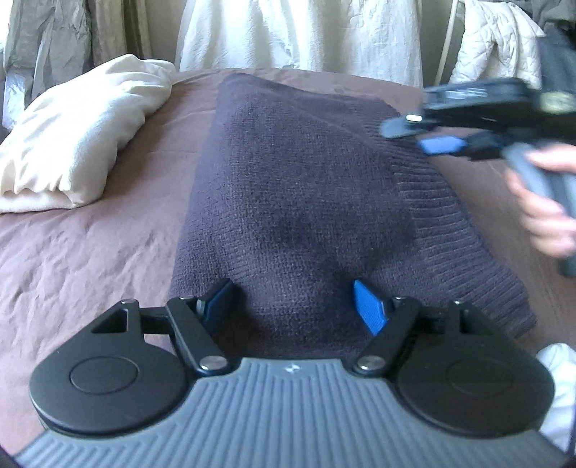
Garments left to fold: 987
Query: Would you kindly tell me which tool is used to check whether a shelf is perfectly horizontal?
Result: A spirit level
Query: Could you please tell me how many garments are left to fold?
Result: 987 garments
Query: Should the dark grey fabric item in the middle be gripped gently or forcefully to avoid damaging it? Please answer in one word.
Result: Gently
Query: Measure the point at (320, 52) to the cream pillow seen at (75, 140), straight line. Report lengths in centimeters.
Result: 73.4 centimeters
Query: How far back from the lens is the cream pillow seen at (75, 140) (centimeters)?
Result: 23.0 centimeters
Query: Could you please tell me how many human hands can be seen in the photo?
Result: One hand
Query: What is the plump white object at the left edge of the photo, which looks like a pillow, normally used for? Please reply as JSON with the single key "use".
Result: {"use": "supporting the head or body while resting"}
